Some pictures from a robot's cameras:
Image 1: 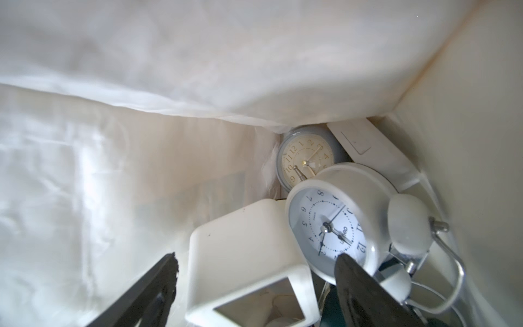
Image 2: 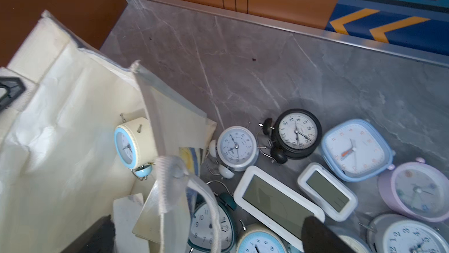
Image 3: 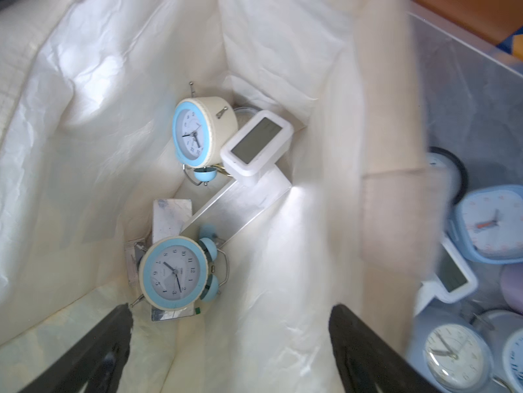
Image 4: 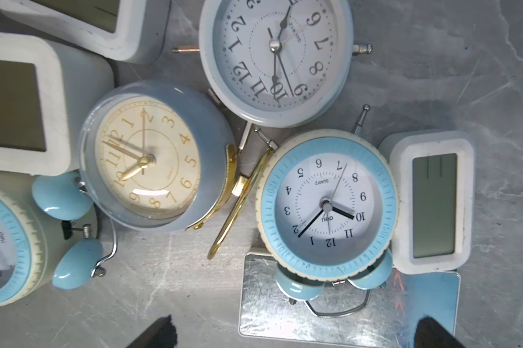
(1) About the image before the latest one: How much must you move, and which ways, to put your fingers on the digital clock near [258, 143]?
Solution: Looks like 3.0 centimetres right, 1.9 centimetres up and 20.0 centimetres forward.
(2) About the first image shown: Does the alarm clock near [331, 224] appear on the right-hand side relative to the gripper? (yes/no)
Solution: Yes
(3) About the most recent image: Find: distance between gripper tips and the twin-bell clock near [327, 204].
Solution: roughly 7.0 centimetres
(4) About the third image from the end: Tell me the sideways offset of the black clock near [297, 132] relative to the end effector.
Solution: Maybe 16.6 centimetres right.
